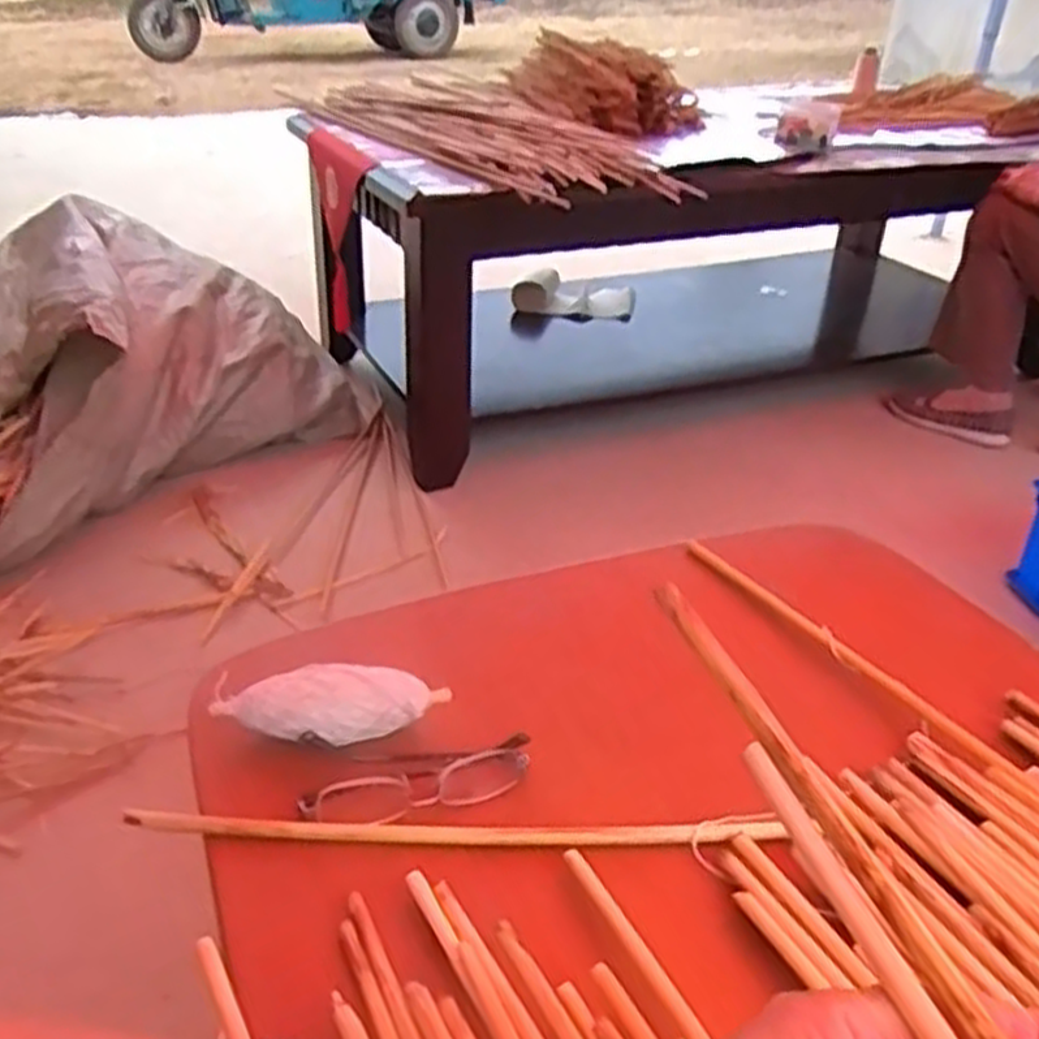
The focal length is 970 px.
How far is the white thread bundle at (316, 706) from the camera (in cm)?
56.6
